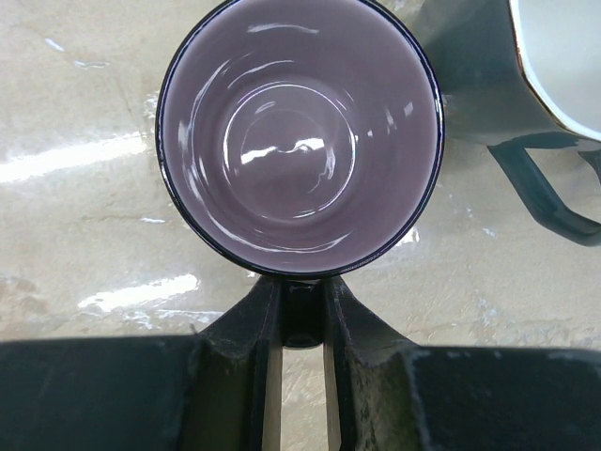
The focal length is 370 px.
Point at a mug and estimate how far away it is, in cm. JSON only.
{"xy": [299, 127], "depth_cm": 14.0}
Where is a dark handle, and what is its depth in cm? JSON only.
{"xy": [547, 209], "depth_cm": 15.6}
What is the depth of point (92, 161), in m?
0.20
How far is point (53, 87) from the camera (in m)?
0.19
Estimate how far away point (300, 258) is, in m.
0.12
